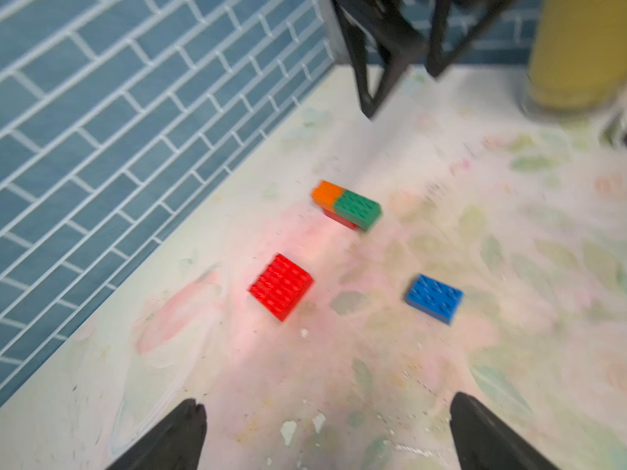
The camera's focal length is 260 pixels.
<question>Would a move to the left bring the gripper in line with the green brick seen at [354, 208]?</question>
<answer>no</answer>
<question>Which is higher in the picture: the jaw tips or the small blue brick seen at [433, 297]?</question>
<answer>The small blue brick seen at [433, 297] is higher in the picture.</answer>
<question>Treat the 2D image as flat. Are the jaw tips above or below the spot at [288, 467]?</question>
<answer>The jaw tips appear above the spot at [288, 467] in the 2D image.</answer>
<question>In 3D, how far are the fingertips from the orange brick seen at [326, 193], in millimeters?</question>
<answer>It's 314 millimeters.</answer>
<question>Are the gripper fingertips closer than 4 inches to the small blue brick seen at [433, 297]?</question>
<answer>no</answer>
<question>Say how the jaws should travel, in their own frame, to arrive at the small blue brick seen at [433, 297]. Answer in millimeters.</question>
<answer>Move the gripper 110 millimeters right, 75 millimeters down and 160 millimeters forward.</answer>
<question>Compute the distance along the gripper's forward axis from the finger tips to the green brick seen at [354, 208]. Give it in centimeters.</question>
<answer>Around 27.1 centimeters forward.</answer>
